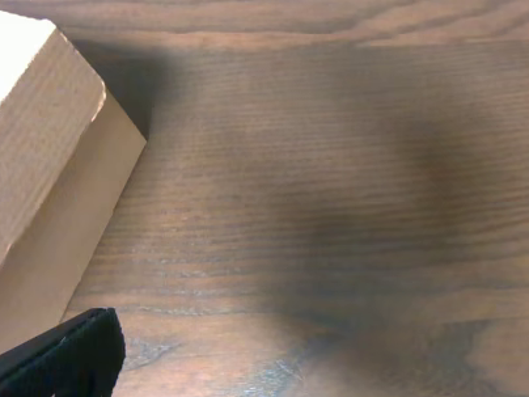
The forward distance from the fingertips along the gripper's pointing direction to the box @ (28, 142) is 8.4 centimetres.
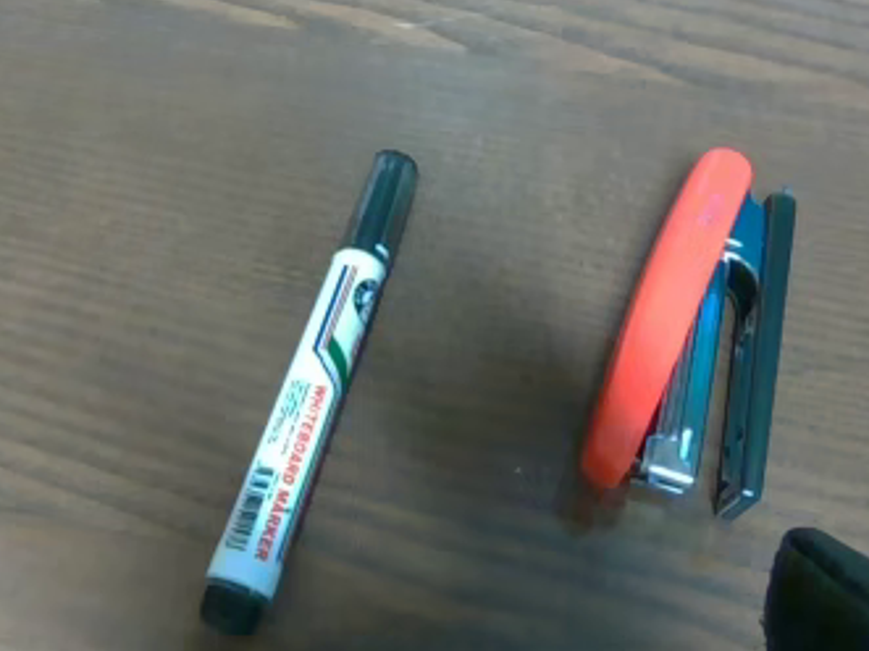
The forward distance from the fingertips along the gripper's pointing direction to the black-and-white marker pen @ (242, 573) is 6.7 centimetres.
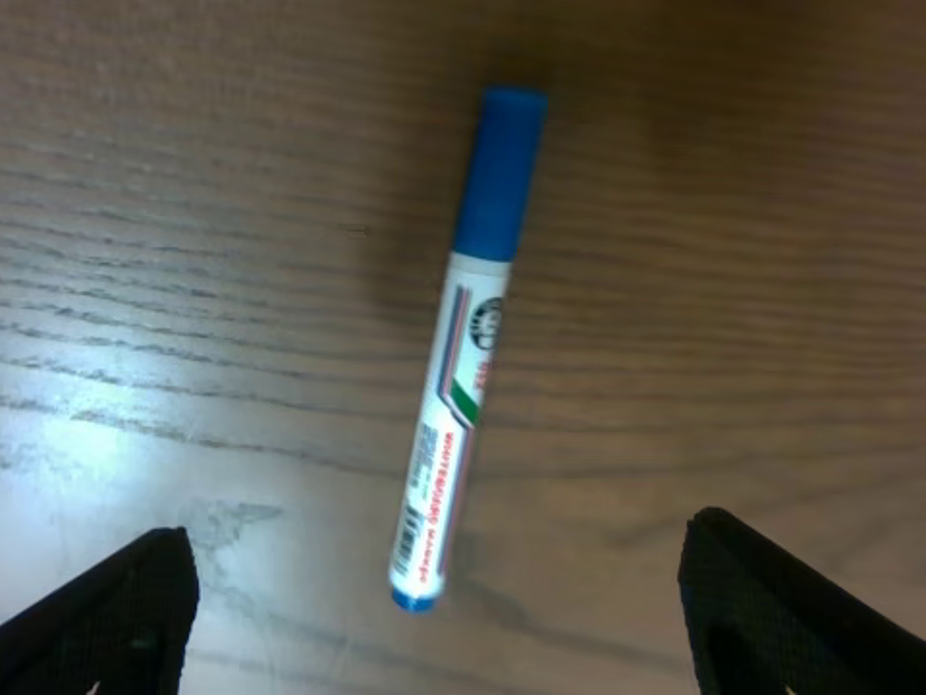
The forward distance from the fingertips along the gripper's pointing direction to the blue-capped marker @ (512, 114) is 7.7 centimetres.
